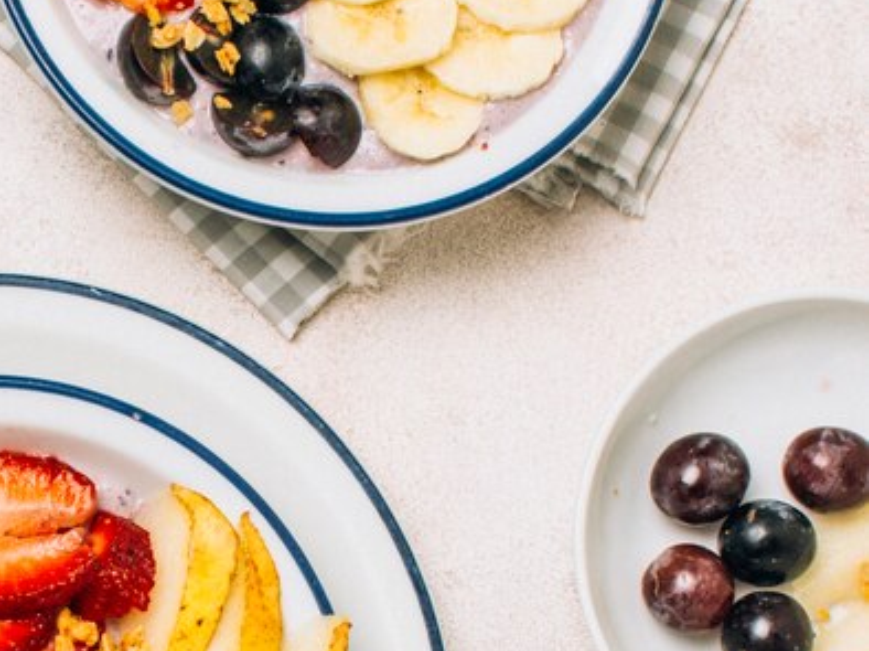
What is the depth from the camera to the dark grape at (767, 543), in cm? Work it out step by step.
Edges: (718, 543), (816, 543)
Real size across the view ≈ 2.2 cm
Apparent size = 816 − 718 = 98 px
Focal length ≈ 3380 px
Distance = focal length × real size ÷ apparent size = 3380 × 2.2 ÷ 98 = 75.9 cm
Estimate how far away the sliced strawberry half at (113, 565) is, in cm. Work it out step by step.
Edges: (131, 519), (101, 624)
Real size across the view ≈ 2.4 cm
Apparent size = √((131 − 101)² + (624 − 519)²) = 109 px
Distance = focal length × real size ÷ apparent size = 3380 × 2.4 ÷ 109 = 74.4 cm
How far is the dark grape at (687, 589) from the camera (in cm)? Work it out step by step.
Edges: (640, 589), (734, 589)
Real size across the view ≈ 2.2 cm
Apparent size = 734 − 640 = 94 px
Distance = focal length × real size ÷ apparent size = 3380 × 2.2 ÷ 94 = 79.1 cm
